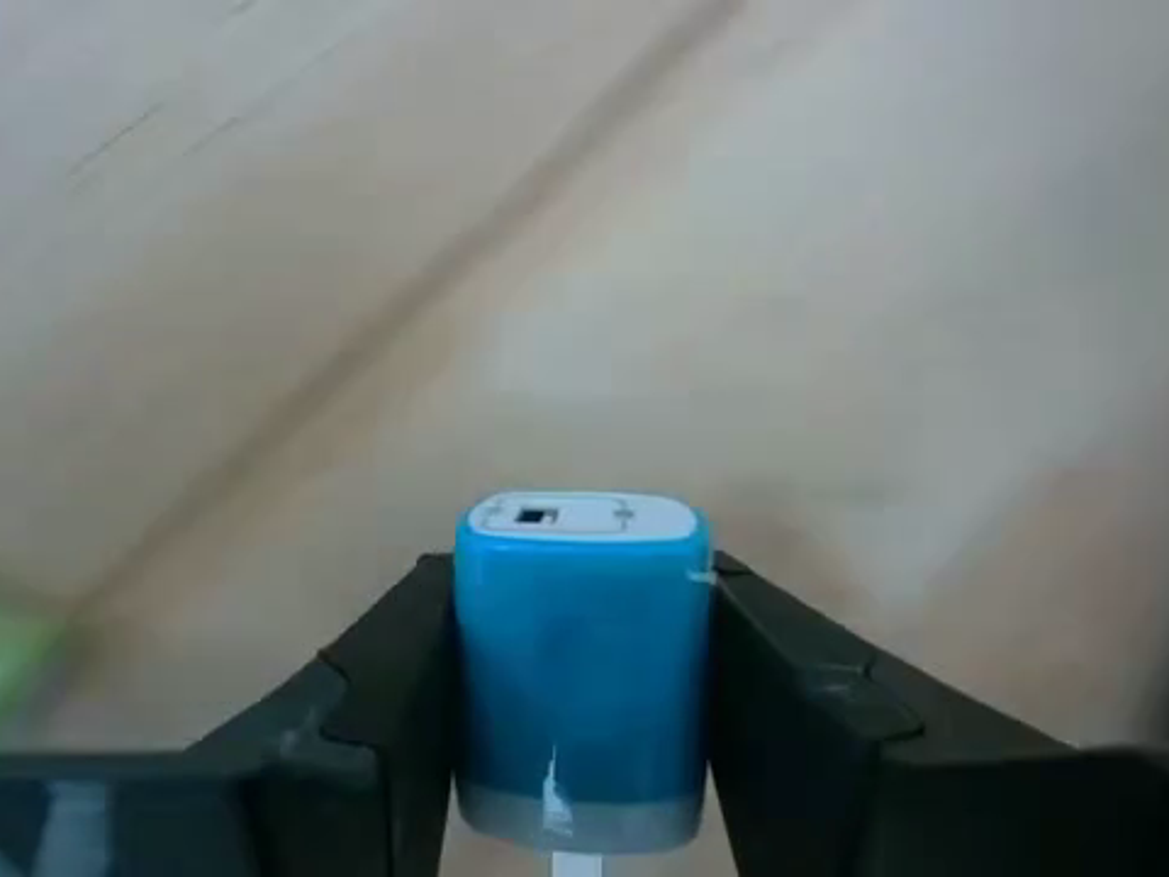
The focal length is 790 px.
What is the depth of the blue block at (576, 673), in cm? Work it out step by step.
True size ~ 2.6 cm
Edges: (463, 673), (705, 673)
Size in the image = 705 - 463 = 242 px
Depth = focal length * true size / size in the image = 790 * 2.6 / 242 = 8.5 cm
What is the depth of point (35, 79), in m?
0.10
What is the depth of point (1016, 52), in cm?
13.6
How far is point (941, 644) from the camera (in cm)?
14.4
